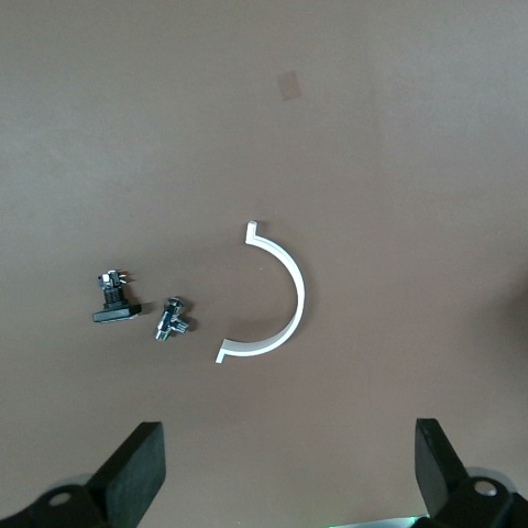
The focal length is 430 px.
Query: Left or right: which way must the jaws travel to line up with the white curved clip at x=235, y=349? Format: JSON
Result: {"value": "left"}
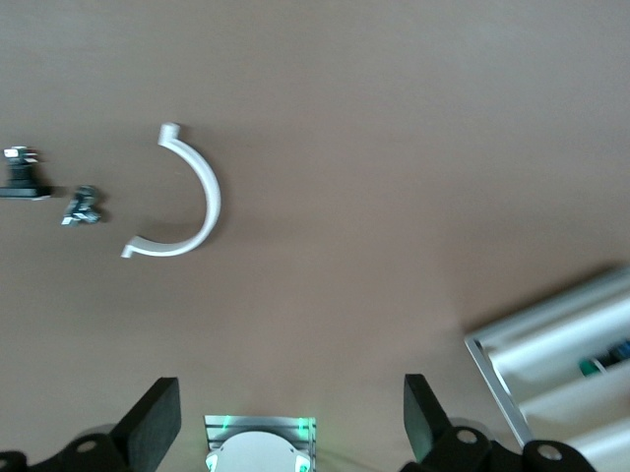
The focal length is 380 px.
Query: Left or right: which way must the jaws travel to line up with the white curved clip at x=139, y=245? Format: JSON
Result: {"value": "left"}
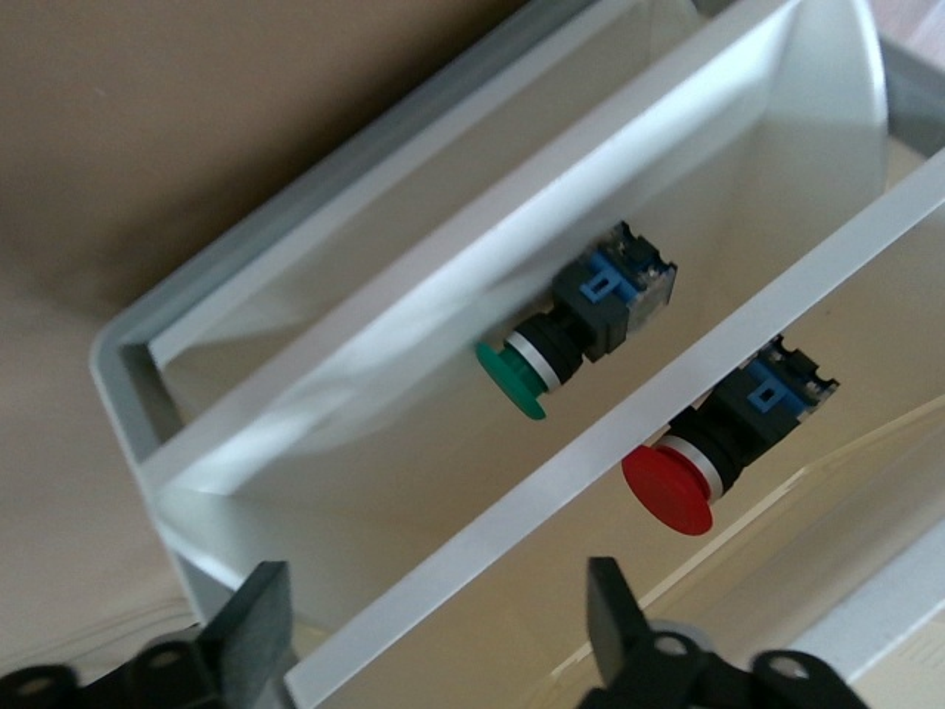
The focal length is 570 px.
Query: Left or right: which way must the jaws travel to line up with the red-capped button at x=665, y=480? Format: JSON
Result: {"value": "right"}
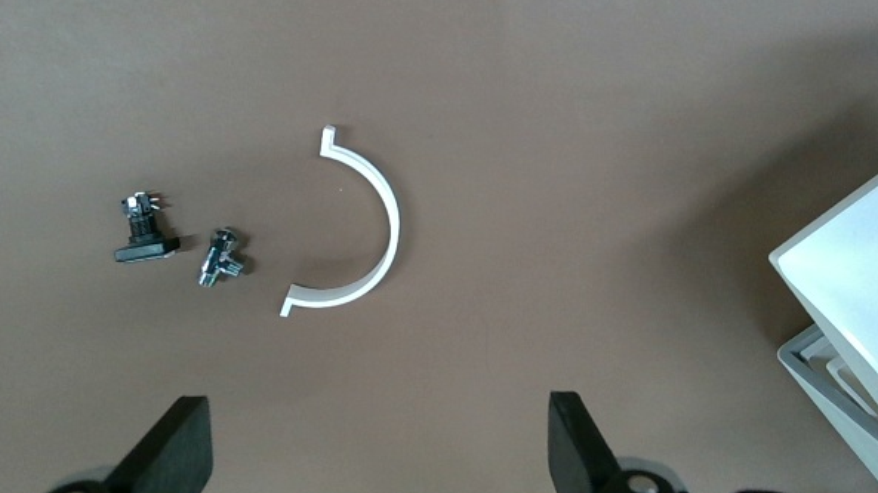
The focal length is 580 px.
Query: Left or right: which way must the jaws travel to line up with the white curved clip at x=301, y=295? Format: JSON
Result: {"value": "left"}
